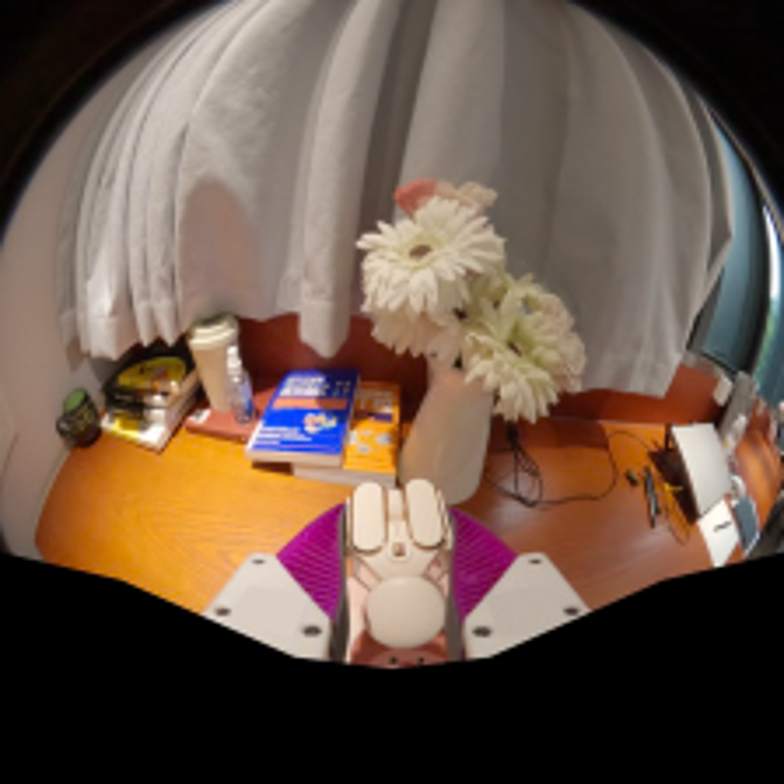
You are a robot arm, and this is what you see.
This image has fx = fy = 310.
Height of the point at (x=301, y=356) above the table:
81 mm
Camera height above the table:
368 mm
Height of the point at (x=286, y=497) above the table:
0 mm
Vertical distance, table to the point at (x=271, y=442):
52 mm
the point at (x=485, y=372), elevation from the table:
256 mm
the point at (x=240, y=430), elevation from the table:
26 mm
